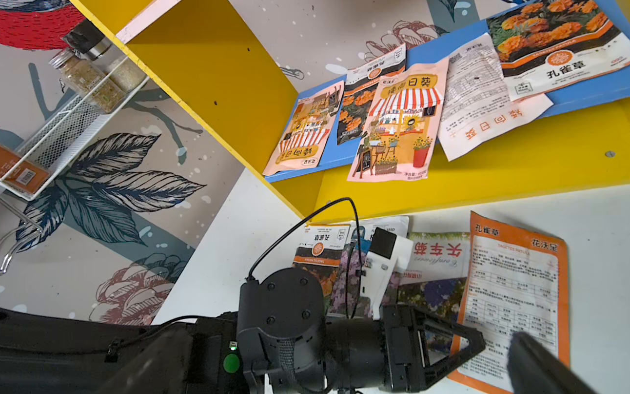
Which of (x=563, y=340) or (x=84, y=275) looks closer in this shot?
(x=563, y=340)

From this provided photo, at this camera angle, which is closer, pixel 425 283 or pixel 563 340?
pixel 563 340

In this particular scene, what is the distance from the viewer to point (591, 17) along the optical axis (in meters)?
0.323

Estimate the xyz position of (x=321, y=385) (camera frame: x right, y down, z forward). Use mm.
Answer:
(8, 156, 315)

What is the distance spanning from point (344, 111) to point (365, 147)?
10.1 cm

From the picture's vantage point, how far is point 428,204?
0.495 m

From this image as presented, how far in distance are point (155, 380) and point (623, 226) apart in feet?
1.497

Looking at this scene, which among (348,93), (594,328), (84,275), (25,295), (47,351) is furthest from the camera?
(84,275)

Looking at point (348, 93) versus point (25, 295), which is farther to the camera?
point (25, 295)

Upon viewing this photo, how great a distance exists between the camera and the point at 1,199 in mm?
629

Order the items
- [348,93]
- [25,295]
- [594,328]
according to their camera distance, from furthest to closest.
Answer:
[25,295] → [348,93] → [594,328]

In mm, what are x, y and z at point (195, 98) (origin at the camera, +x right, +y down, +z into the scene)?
(-162, -127, 454)

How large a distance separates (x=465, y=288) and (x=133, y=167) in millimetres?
727

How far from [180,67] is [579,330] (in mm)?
542

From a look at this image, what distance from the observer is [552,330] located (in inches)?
13.25

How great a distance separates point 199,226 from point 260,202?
224 millimetres

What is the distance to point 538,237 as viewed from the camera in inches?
15.16

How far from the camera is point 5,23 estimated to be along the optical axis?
617mm

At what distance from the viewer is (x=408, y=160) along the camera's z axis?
0.374 m

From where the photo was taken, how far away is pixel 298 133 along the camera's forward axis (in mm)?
546

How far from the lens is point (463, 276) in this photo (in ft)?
1.372

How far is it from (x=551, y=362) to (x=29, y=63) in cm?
86.7

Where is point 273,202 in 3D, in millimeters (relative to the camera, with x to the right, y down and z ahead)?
(-87, 7, 747)
